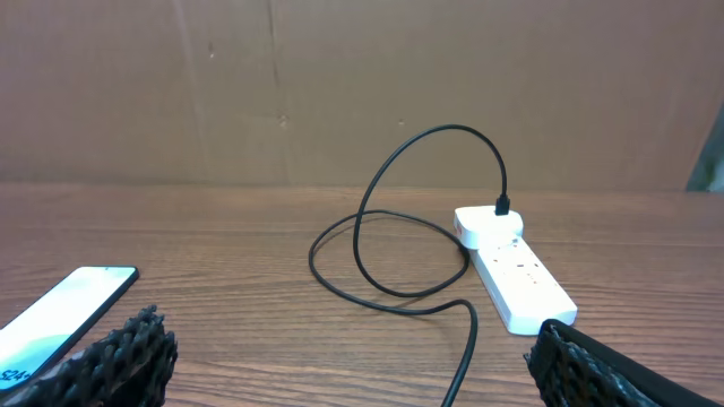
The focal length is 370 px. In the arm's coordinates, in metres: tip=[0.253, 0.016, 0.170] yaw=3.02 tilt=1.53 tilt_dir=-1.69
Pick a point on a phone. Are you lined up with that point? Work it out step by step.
Phone: pixel (46, 329)
Where the gripper would land, going straight down: below the picture
Gap right in the picture: about -0.292 m
Gap up in the picture: about 0.175 m
Picture right, in the arm's axes = (cos(yaw), sin(yaw)) = (cos(3.02), sin(3.02)) = (-0.993, 0.121)
Picture up, in the arm's axes = (-sin(yaw), cos(yaw)) = (-0.121, -0.993)
Move = gap right * picture right + gap up * picture up = -0.292 * (-0.993, 0.121) + 0.175 * (-0.121, -0.993) = (0.269, -0.209) m
New position = tip + move = (0.253, 0.016) + (0.269, -0.209) = (0.522, -0.193) m
Length of the move = sqrt(0.269^2 + (-0.209)^2) = 0.341 m
Lined up (within 0.02 m)? 0.341 >= 0.02, so no
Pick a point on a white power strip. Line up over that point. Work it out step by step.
White power strip: pixel (532, 300)
Where the gripper would land, going straight down: below the picture
Gap right in the picture: about 0.157 m
Gap up in the picture: about 0.194 m
Picture right, in the arm's axes = (cos(yaw), sin(yaw)) = (cos(3.02), sin(3.02)) = (-0.993, 0.121)
Picture up, in the arm's axes = (-sin(yaw), cos(yaw)) = (-0.121, -0.993)
Move = gap right * picture right + gap up * picture up = 0.157 * (-0.993, 0.121) + 0.194 * (-0.121, -0.993) = (-0.179, -0.174) m
New position = tip + move = (0.253, 0.016) + (-0.179, -0.174) = (0.074, -0.158) m
Length of the move = sqrt((-0.179)^2 + (-0.174)^2) = 0.250 m
Lined up already (within 0.02 m)? 0.250 >= 0.02, so no
